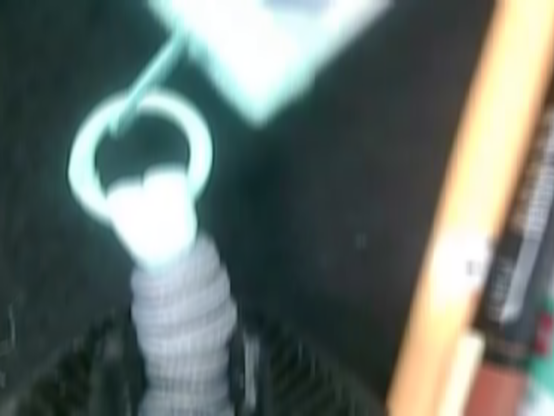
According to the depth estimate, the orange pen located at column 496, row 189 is 130 millimeters from the camera.
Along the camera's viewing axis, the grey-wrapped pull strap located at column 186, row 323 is 118 millimeters out.
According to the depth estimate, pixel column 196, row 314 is 118 millimeters from the camera.
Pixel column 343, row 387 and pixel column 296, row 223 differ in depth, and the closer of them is pixel column 343, row 387.
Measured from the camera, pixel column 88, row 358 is 113 millimeters away.
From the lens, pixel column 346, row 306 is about 138 millimeters away.
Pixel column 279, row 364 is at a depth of 114 millimeters.
